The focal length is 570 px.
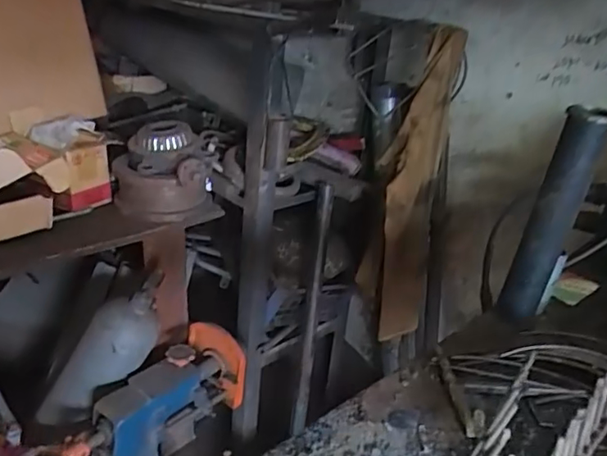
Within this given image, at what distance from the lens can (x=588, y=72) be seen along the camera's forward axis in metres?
1.141

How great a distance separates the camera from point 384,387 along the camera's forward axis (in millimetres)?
636

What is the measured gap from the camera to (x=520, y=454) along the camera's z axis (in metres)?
0.572

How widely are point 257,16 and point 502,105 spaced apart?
1.858 feet

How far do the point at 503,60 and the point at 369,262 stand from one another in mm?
535

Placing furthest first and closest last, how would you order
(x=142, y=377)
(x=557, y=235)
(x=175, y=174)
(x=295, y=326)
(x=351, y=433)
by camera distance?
(x=295, y=326)
(x=142, y=377)
(x=175, y=174)
(x=557, y=235)
(x=351, y=433)

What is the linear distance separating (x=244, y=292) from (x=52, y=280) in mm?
611

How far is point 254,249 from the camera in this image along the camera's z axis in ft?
4.366

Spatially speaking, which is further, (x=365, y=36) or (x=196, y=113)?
(x=196, y=113)

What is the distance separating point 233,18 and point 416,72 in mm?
447

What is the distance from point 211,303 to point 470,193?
2.519ft

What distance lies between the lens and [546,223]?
704 millimetres

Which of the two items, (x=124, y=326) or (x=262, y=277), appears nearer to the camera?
(x=124, y=326)

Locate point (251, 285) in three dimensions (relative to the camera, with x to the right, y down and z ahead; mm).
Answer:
(-126, 140, 1372)

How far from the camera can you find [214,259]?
5.581 feet

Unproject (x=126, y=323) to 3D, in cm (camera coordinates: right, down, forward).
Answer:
(-39.3, 21.2, 123.9)

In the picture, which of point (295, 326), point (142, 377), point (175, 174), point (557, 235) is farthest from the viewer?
point (295, 326)

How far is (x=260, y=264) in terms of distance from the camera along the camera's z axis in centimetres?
137.4

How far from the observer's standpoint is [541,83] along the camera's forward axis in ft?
3.965

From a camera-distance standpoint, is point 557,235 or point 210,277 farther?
point 210,277

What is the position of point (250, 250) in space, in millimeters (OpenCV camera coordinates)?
(-125, 53, 1320)

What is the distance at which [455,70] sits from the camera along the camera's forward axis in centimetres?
117.2

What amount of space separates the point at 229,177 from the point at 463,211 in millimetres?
566
